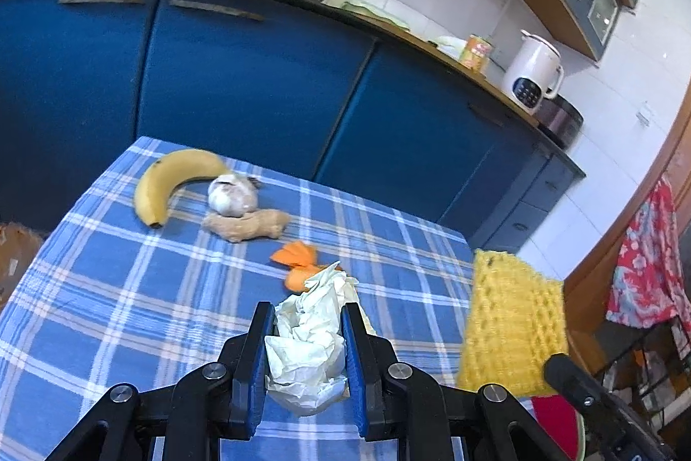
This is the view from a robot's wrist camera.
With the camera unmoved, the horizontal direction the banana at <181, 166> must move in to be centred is right.
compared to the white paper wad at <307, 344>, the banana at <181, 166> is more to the left in this shot.
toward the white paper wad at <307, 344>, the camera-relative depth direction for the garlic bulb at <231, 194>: closer
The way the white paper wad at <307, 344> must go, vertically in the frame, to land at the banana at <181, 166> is up.
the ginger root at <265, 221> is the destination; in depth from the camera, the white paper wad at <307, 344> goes farther
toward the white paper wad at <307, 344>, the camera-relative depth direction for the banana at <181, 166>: closer
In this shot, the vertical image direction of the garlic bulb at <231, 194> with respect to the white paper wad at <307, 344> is up.
